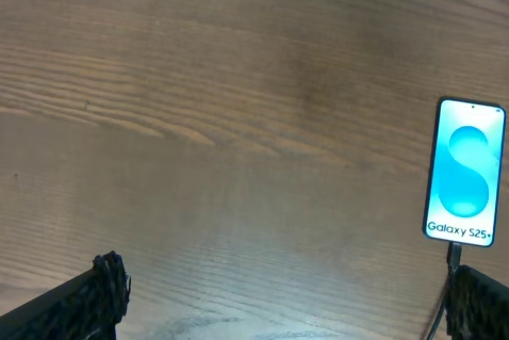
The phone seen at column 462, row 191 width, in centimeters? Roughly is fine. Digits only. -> 8
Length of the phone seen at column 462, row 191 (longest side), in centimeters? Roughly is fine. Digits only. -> 16
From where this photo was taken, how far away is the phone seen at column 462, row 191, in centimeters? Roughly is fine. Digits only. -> 38
